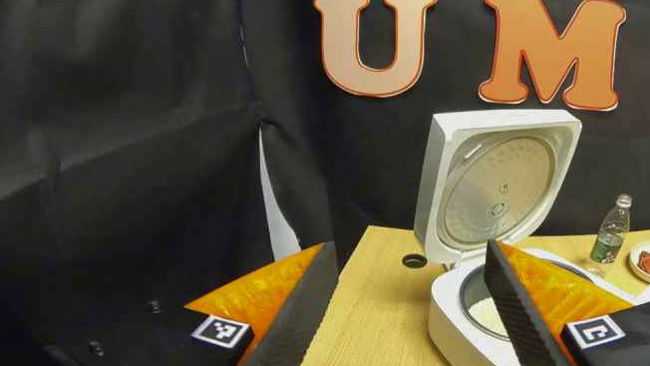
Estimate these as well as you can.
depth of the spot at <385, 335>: 49.5cm
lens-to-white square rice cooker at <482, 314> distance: 42.4cm
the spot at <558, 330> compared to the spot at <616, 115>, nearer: The spot at <558, 330>
